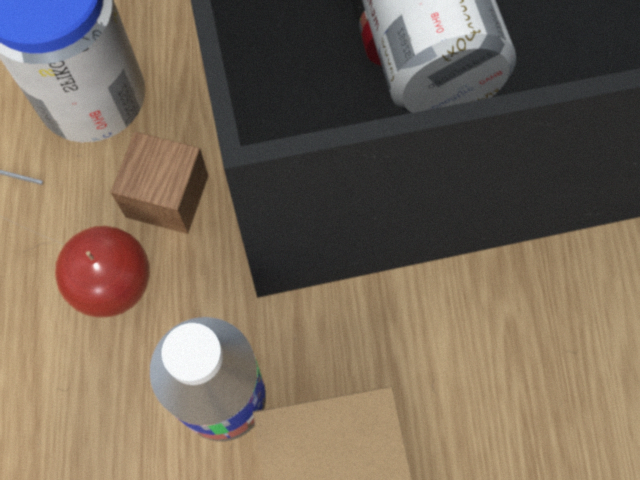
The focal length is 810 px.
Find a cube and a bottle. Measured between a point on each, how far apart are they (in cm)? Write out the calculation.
Cube: pixel (160, 182), depth ≈ 55.9 cm
Bottle: pixel (208, 378), depth ≈ 42.2 cm
Gap in the image plane ≈ 12.4 cm
Depth gap = 55.9 − 42.2 = 13.7 cm
Distance = √(gap in the image plane² + depth gap²) = √(12.4² + 13.7²) = 18.5 cm
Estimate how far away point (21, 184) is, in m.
0.612
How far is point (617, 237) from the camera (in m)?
0.599
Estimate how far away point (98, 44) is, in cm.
52.6
